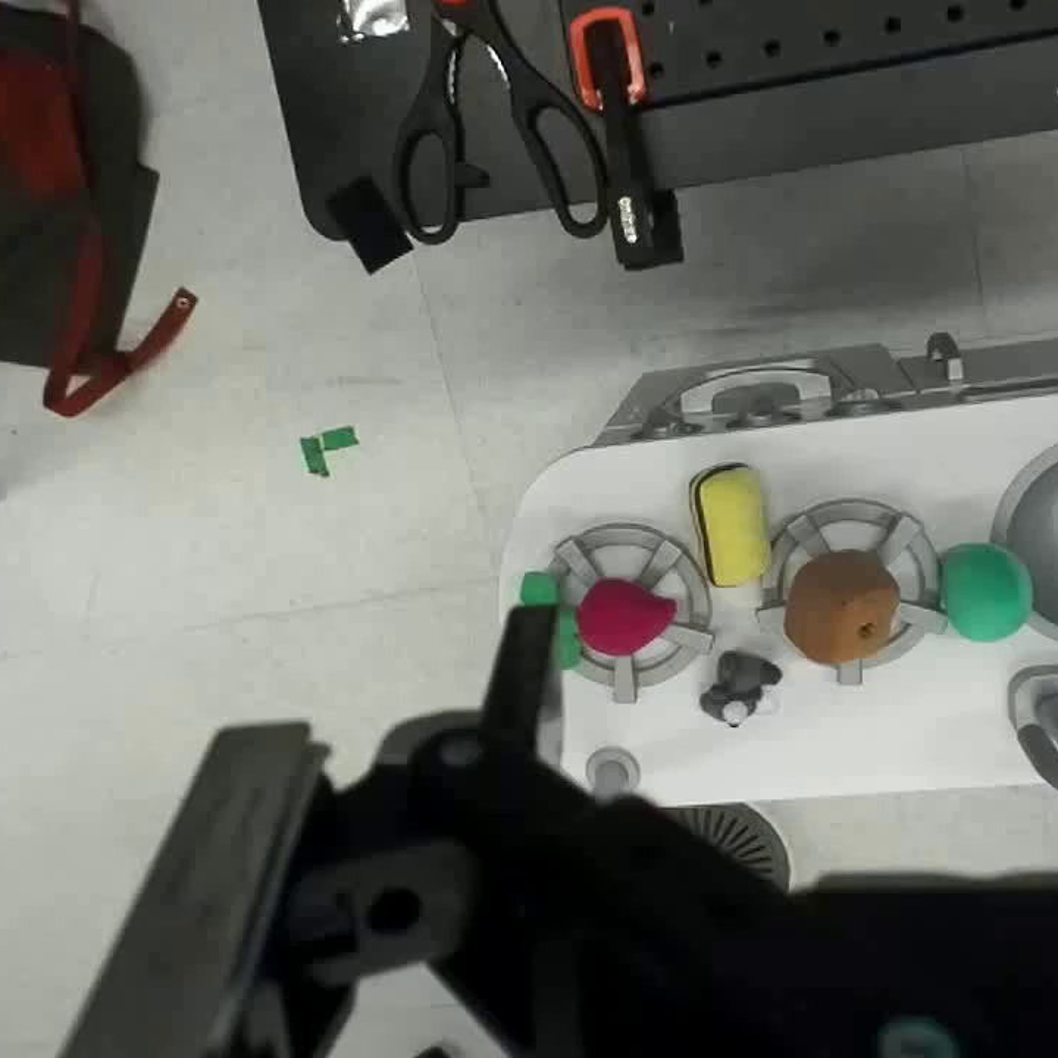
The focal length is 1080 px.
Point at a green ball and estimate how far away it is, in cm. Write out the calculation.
Pixel: (985, 592)
Opposite edges: (985, 544), (985, 642)
Span in the image = 642 - 544 = 98 px
True span ≈ 6.9 cm
Distance from the camera = focal length · true span / span in the image = 1080 · 6.9 / 98 = 76.0 cm
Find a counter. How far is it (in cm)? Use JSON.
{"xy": [947, 742], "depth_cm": 85.0}
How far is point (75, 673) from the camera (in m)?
1.442
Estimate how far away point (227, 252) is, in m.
1.235
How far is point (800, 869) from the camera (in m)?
1.519
